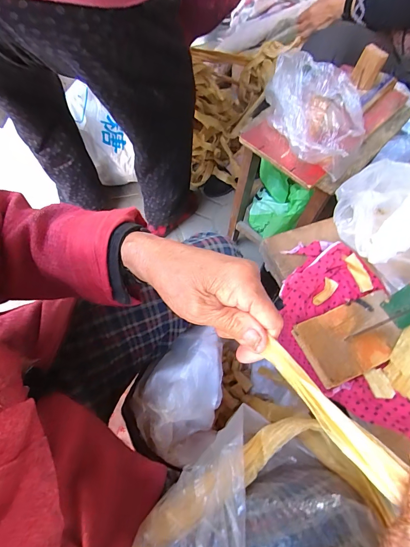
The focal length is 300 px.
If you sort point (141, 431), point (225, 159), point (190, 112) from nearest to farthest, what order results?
point (141, 431), point (190, 112), point (225, 159)

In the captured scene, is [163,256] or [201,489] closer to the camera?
[163,256]

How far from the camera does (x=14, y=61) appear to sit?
0.441 m

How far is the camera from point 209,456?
325mm

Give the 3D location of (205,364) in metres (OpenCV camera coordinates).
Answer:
(0.001, 0.124, 0.412)

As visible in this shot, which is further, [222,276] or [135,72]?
[135,72]

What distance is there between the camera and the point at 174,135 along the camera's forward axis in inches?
24.22

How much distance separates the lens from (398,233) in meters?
0.328

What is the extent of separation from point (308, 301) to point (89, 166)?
2.276 ft

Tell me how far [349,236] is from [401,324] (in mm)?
145

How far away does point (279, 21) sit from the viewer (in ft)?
3.377

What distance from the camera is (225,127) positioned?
38.17 inches

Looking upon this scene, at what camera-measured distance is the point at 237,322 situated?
0.213 metres

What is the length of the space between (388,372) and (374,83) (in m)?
0.592

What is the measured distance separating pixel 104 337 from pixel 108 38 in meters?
0.374

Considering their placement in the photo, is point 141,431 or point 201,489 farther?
point 141,431

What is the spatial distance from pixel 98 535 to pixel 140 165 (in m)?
0.639

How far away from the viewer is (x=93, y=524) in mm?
306

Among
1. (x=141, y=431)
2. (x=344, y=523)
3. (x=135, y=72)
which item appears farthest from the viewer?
(x=135, y=72)

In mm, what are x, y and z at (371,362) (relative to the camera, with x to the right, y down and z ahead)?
(193, 103, 349)

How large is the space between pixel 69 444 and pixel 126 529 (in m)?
0.102

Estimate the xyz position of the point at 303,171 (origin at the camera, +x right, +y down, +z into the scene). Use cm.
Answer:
(17.6, -18.2, 53.6)

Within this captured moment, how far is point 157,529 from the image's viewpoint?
29.5 cm
